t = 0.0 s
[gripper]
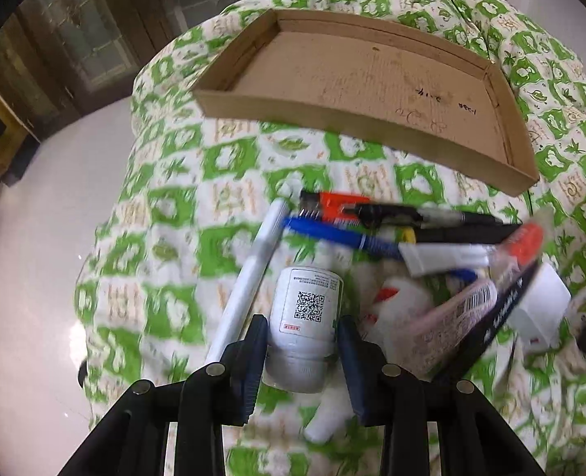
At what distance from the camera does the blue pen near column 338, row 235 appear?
5.8 inches
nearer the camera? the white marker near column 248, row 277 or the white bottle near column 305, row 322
the white bottle
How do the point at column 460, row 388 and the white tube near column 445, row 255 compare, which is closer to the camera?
the point at column 460, row 388
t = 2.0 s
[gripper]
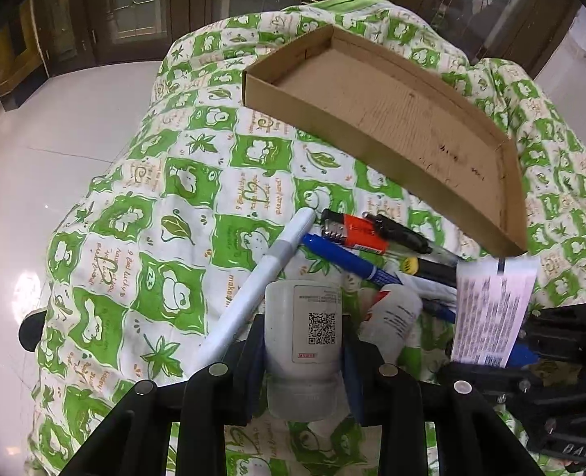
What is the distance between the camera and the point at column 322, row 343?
3.6 inches
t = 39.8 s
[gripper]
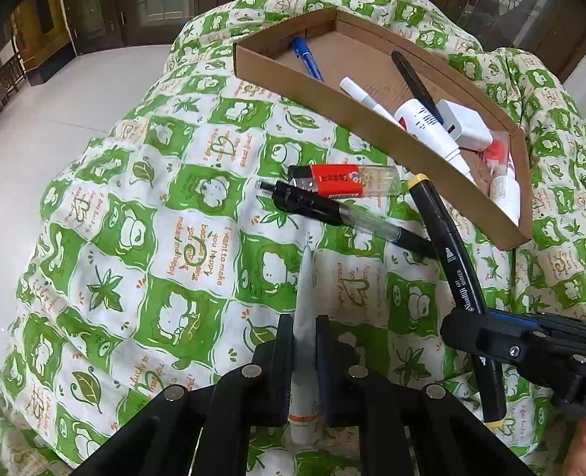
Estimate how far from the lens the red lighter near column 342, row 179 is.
6.3 inches
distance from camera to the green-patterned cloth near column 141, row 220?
5.0 inches
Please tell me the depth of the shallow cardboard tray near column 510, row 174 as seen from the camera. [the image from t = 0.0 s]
5.5 inches
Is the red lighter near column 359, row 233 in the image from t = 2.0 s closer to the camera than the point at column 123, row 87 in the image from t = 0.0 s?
yes
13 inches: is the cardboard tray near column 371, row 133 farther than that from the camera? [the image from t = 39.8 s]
no
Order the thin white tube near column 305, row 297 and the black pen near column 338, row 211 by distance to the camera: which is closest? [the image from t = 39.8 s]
the thin white tube
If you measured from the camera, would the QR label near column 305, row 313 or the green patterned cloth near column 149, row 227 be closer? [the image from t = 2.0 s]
the QR label
